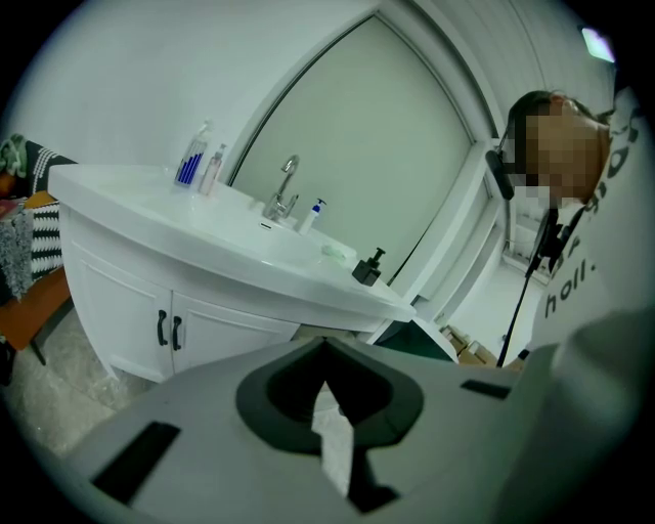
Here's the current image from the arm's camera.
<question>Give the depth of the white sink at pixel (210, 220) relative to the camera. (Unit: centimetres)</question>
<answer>37.7 centimetres</answer>
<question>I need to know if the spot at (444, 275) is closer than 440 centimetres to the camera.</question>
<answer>Yes</answer>
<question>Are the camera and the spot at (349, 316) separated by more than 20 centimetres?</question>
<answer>Yes</answer>
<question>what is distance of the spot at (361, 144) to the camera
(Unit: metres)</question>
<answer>0.793 metres</answer>
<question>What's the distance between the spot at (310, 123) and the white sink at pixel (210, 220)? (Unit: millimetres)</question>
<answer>726 millimetres</answer>
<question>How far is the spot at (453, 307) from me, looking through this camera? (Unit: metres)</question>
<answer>2.224 metres</answer>
